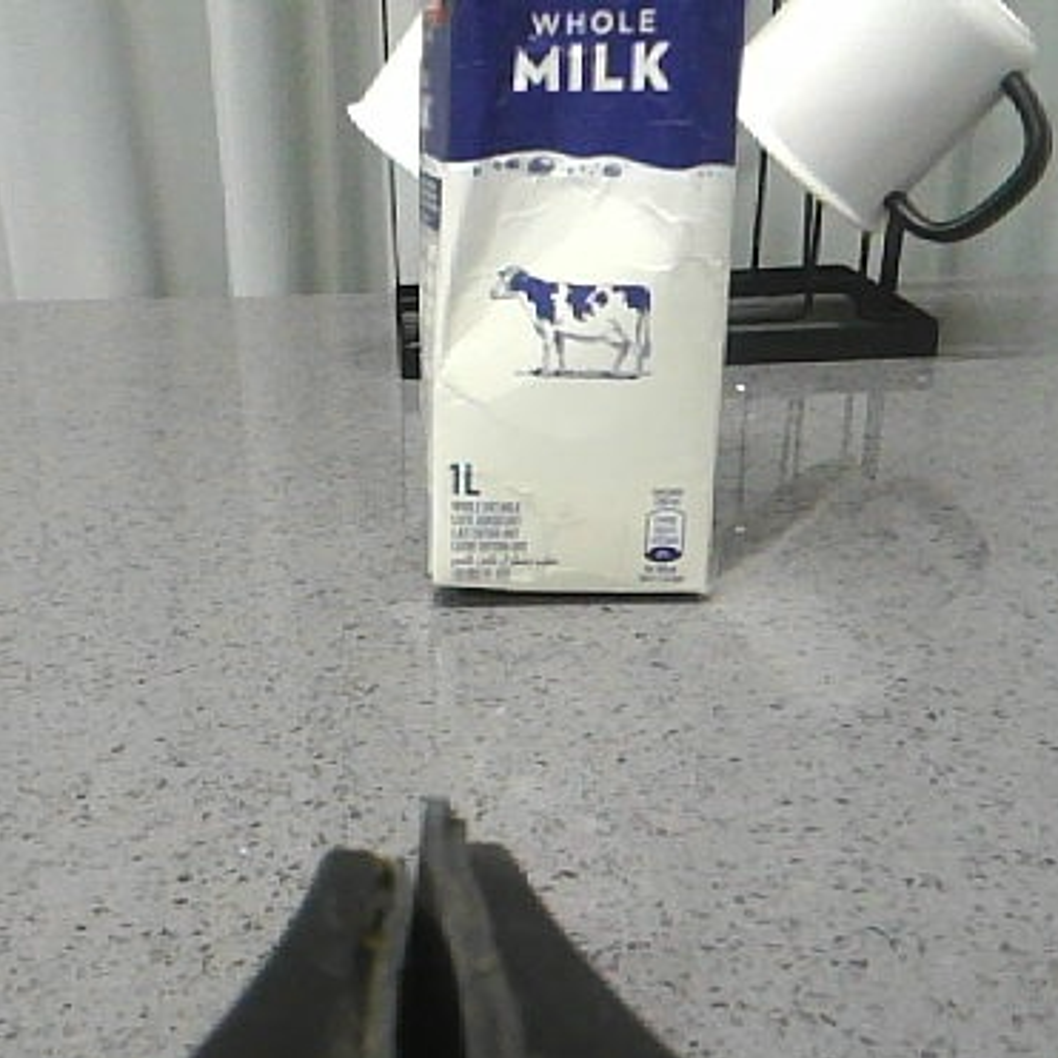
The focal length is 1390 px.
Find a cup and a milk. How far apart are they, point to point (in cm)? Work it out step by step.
Cup: pixel (856, 86), depth ~ 51.8 cm
Milk: pixel (580, 121), depth ~ 32.4 cm
Gap in the image plane ~ 14.9 cm
Depth gap = 51.8 - 32.4 = 19.4 cm
Distance = sqrt(gap in the image plane**2 + depth gap**2) = sqrt(14.9**2 + 19.4**2) = 24.5 cm
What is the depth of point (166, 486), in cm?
47.6
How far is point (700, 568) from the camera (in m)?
0.37
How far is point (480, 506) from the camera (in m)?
0.36
